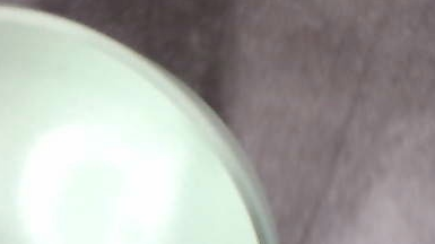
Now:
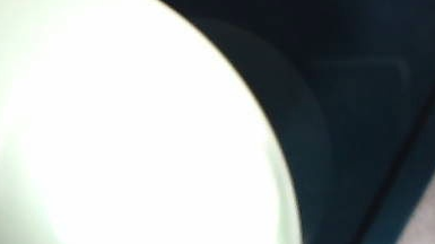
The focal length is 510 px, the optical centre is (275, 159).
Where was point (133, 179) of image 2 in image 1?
out of view
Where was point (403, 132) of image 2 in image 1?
out of view
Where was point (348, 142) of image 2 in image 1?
out of view
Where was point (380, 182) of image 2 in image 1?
out of view
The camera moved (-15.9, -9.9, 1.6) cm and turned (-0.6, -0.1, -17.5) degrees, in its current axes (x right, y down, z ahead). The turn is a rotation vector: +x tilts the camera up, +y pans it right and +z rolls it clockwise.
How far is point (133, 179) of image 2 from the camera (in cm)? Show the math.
Same point in image 1: out of view, so can't triangulate
Estimated depth: about 16.9 cm
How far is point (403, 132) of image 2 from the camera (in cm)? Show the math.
Same point in image 1: out of view, so can't triangulate
Estimated depth: about 15.7 cm
